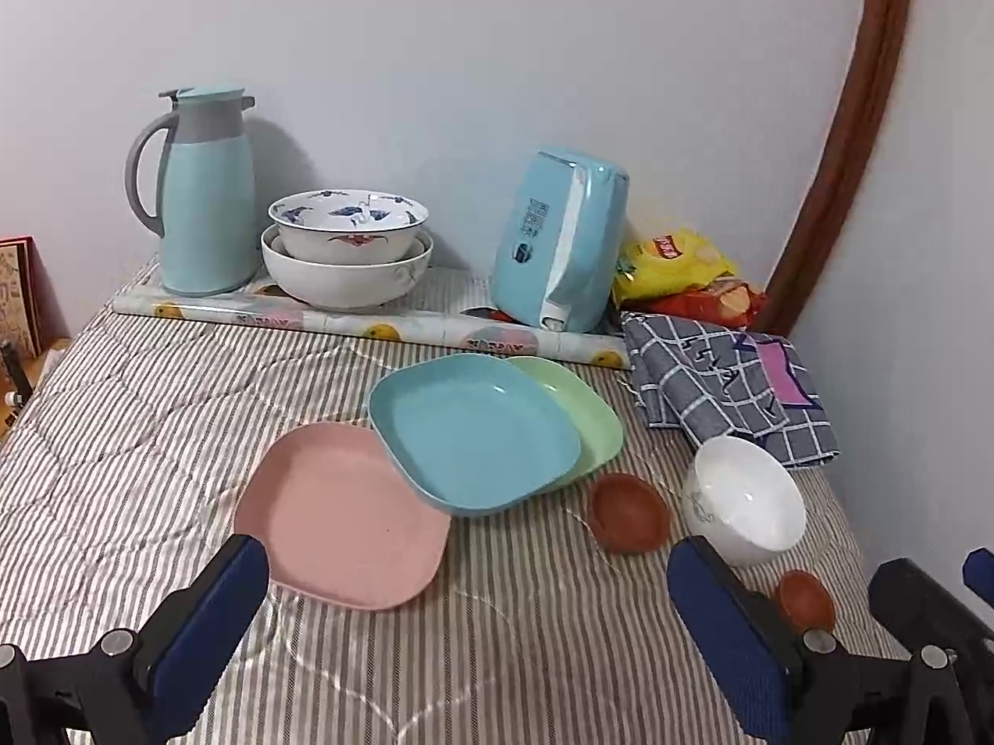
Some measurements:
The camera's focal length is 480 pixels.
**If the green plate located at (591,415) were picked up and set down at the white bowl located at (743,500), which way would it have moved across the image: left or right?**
Right.

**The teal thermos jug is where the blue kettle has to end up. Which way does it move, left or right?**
Left.

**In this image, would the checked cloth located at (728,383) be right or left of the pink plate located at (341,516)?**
Right.

